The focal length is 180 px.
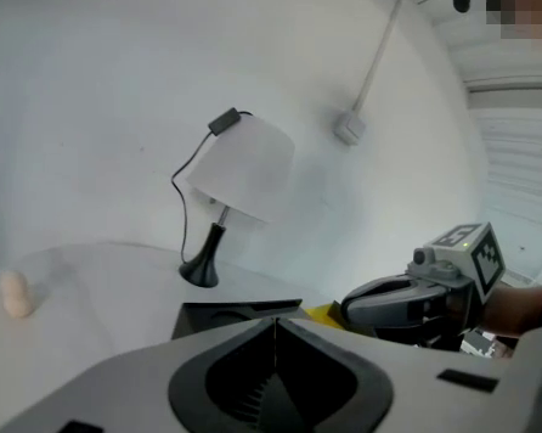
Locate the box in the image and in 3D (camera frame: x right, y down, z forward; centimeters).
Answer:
(241, 315), at (-4.1, 13.4, 22.6)

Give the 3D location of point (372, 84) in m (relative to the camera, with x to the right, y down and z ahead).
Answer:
(0.400, -0.535, 0.593)

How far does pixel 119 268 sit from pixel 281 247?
1.507 ft

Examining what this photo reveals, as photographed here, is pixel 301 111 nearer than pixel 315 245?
Yes

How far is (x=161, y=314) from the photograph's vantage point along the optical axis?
0.806 feet

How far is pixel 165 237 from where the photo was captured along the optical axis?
18.82 inches

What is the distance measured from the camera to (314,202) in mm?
615

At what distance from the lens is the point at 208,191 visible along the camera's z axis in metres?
0.297

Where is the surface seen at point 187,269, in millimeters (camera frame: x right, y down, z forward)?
(-190, 119, 385)

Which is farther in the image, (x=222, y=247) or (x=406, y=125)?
(x=406, y=125)

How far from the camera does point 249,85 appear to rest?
1.532ft

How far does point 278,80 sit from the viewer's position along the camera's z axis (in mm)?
488

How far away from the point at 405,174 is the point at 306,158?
55.8cm

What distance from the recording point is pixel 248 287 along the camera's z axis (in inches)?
18.77

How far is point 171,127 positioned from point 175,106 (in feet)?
0.188

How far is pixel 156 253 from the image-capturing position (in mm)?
413

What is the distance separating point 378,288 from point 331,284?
23.15 inches

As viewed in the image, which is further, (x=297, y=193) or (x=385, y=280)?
(x=297, y=193)
